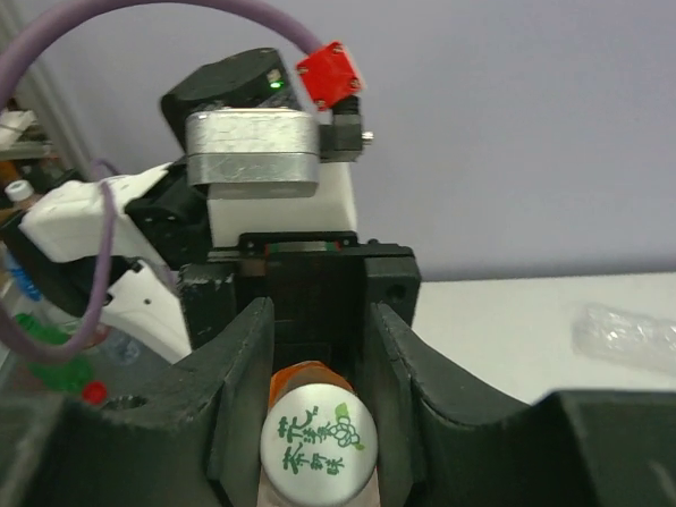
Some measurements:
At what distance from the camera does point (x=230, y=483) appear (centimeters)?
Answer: ~8.8 cm
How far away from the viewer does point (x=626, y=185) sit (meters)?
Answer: ~0.680 m
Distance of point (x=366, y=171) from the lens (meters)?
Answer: ~0.668 m
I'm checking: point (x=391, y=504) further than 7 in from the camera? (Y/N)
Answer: N
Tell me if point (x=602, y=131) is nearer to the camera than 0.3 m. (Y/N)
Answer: N
